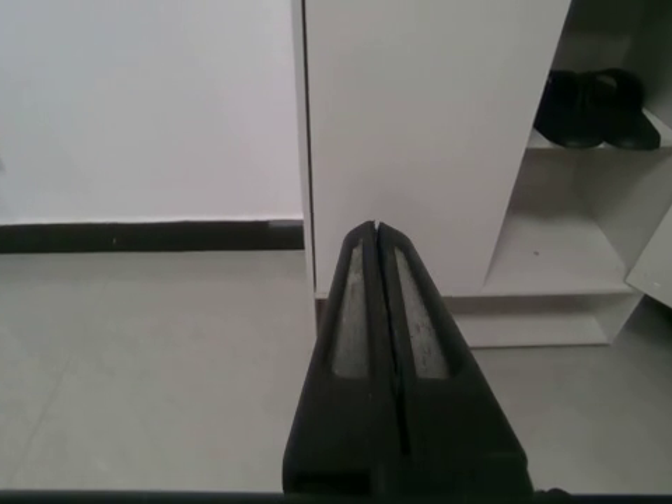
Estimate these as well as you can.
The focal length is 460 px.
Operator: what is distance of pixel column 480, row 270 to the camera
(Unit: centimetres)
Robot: 64.9 cm
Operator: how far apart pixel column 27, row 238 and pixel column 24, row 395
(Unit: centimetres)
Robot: 33.4 cm
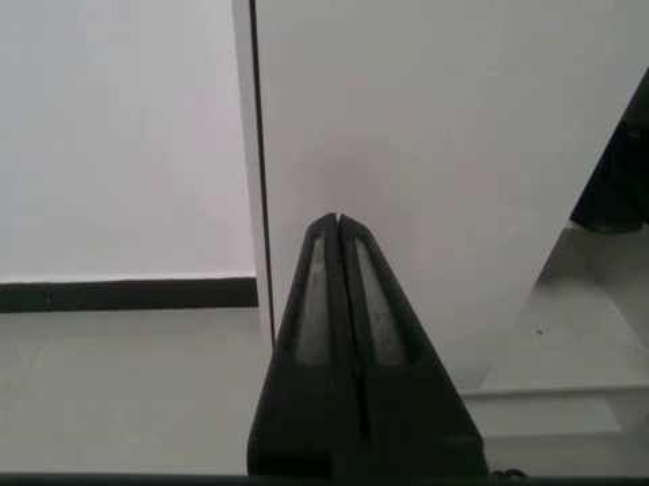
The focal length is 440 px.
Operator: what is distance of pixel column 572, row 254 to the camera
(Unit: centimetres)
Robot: 72.0 cm
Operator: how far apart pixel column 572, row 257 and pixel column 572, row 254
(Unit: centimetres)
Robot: 0.7 cm
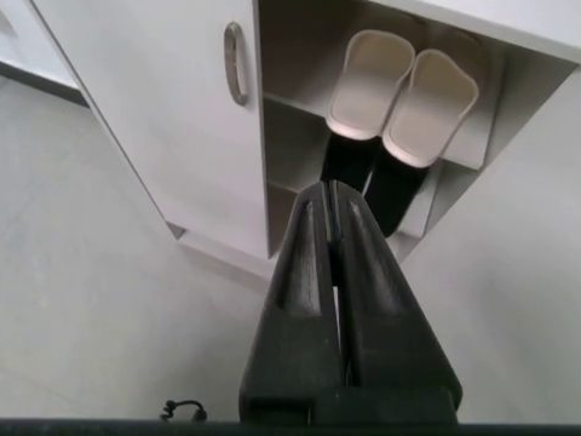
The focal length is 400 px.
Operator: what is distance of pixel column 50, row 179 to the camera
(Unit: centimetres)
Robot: 120.5 cm
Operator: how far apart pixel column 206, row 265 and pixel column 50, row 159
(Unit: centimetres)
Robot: 62.7 cm
